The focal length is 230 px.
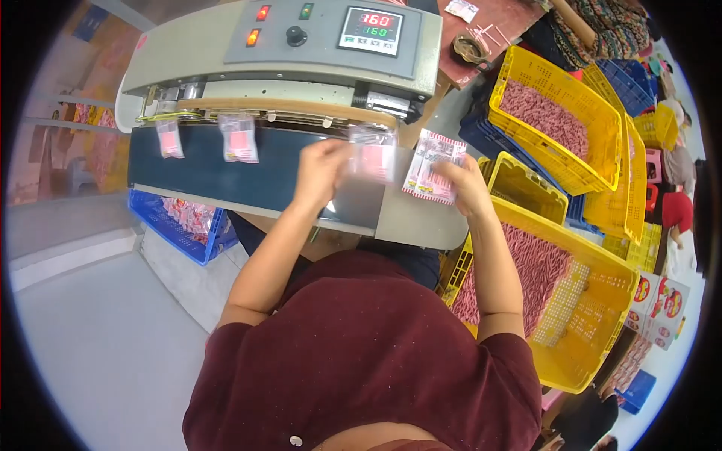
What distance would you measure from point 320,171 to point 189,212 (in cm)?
90.4

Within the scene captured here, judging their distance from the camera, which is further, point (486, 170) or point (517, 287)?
point (486, 170)

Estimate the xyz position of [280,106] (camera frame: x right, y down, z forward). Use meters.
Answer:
(-0.100, -0.144, 0.256)

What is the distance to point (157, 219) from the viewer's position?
30.36 inches

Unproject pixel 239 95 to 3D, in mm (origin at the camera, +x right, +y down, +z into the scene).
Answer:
(-166, -173, 252)

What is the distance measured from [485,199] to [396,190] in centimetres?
14.2

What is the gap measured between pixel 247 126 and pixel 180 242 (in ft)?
2.561

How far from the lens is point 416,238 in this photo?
38.6cm

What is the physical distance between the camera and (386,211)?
375mm

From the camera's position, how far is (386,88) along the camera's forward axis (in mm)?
260

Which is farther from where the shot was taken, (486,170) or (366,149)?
(486,170)

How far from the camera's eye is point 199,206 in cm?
87.5

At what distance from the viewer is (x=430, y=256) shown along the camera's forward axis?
524 millimetres

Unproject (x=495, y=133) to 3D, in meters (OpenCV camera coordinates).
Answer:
(0.537, -0.344, 0.757)

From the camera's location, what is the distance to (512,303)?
0.293 m

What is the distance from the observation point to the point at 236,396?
13.5cm

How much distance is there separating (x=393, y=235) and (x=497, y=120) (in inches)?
24.99

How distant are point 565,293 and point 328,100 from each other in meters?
0.975

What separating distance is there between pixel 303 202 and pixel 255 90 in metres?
0.170

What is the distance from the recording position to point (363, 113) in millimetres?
262
